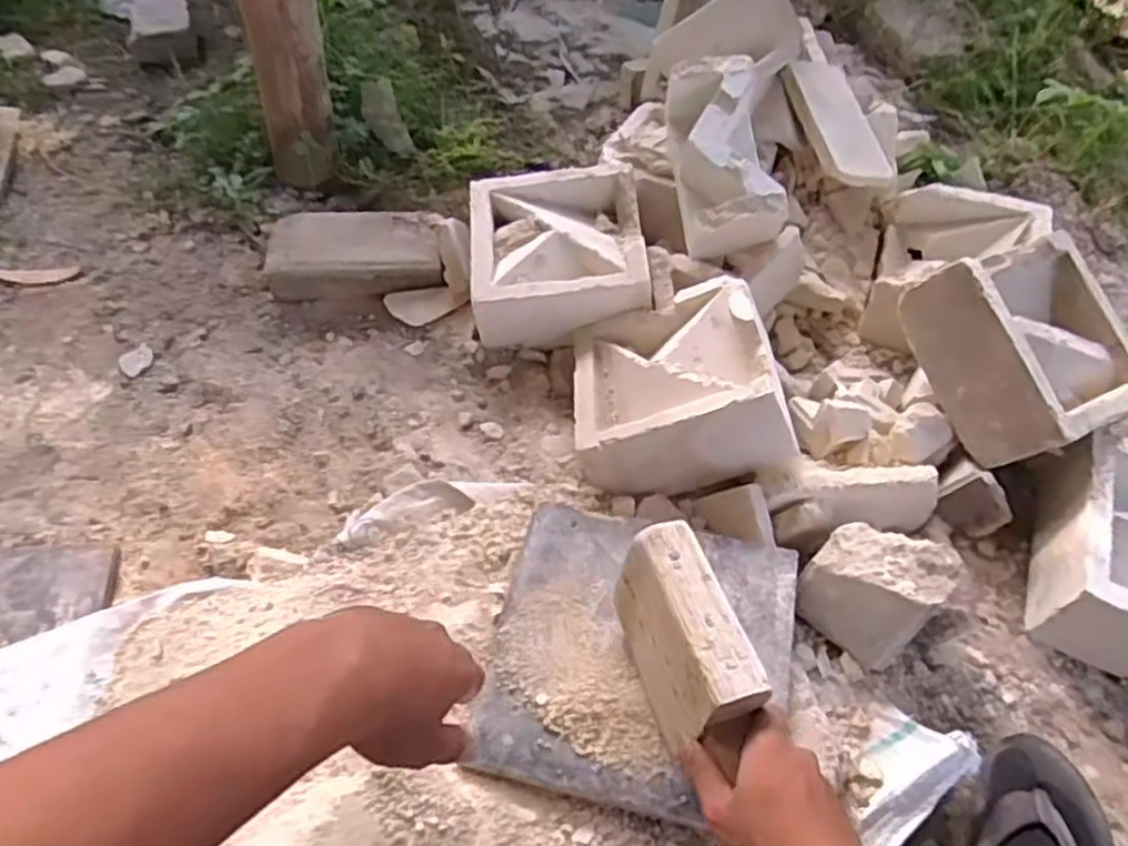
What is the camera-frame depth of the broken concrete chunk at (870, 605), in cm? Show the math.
Opposite edges: (949, 544), (854, 658)
Real span parallel to the image plane ~ 13.7 cm
Apparent span = sqrt((949 - 854)**2 + (658 - 544)**2) = 148 px
Focal length ~ 800 px
Depth = focal length * real span / apparent span = 800 * 13.7 / 148 = 74.1 cm
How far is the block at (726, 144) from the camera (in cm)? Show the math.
Opposite edges: (712, 58), (738, 251)
Real span parallel to the image plane ~ 22.9 cm
Apparent span = sqrt((738 - 712)**2 + (251 - 58)**2) = 195 px
Depth = focal length * real span / apparent span = 800 * 22.9 / 195 = 93.9 cm
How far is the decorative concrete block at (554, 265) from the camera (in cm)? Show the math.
Opposite edges: (561, 168), (560, 344)
Real span parallel to the image plane ~ 20.9 cm
Apparent span = sqrt((561 - 560)**2 + (344 - 168)**2) = 176 px
Depth = focal length * real span / apparent span = 800 * 20.9 / 176 = 95.0 cm
